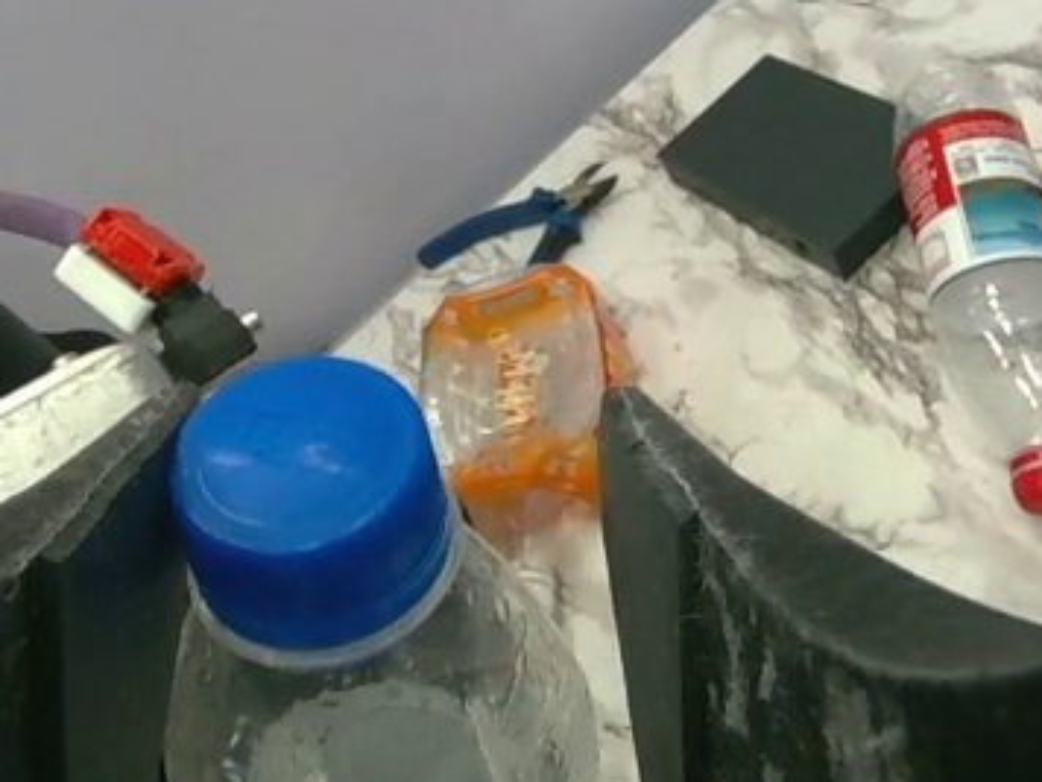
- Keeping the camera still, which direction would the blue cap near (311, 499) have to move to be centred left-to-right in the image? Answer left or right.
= right
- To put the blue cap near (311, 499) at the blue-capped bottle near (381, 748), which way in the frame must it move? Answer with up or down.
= down
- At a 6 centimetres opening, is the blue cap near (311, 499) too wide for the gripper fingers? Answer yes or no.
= No.
